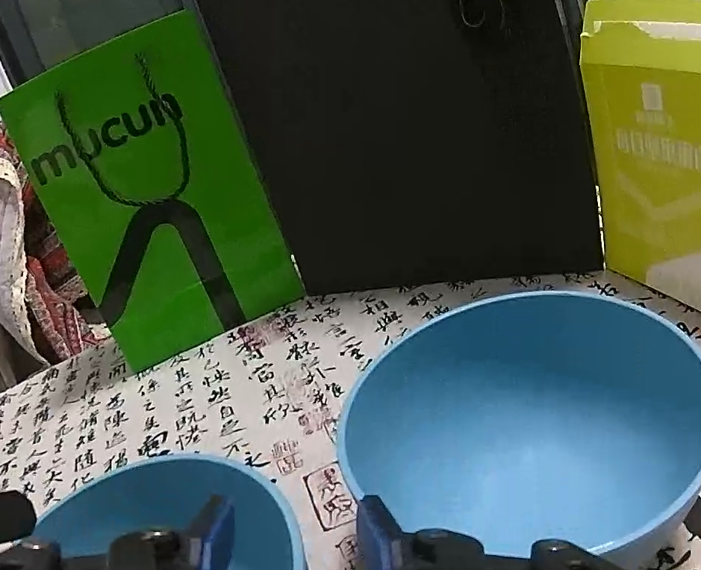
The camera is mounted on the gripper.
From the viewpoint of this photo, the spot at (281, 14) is 0.375 meters away.
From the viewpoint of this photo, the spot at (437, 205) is 0.416 meters away.
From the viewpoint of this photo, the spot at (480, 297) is 0.410 meters away.
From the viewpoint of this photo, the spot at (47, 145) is 0.382 meters away.
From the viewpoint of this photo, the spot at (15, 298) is 0.774 meters away.
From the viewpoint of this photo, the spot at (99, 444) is 0.382 meters away.
